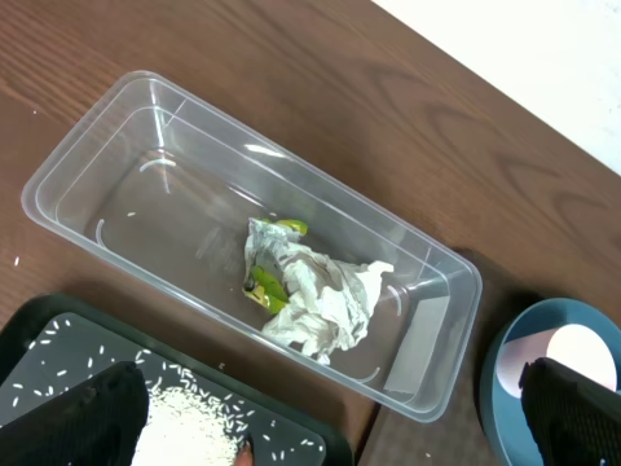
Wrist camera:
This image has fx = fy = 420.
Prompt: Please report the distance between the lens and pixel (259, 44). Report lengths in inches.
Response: 18.3in

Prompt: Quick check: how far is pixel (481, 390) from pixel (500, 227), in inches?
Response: 7.5in

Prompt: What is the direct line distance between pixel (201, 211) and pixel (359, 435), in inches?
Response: 9.7in

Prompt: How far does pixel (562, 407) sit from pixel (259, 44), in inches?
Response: 18.5in

